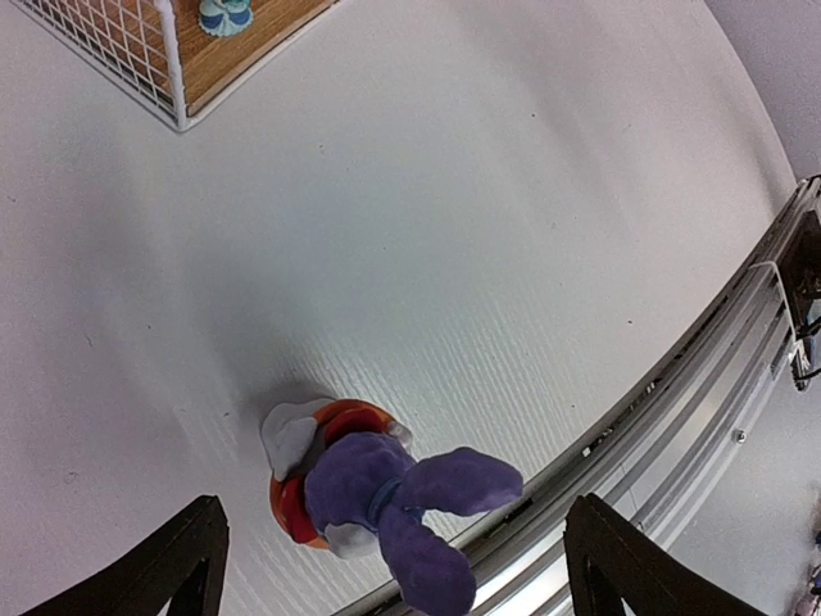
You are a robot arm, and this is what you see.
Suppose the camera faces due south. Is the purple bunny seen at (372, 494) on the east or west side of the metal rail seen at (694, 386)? east
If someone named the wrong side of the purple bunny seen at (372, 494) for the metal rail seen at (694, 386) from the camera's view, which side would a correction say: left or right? right
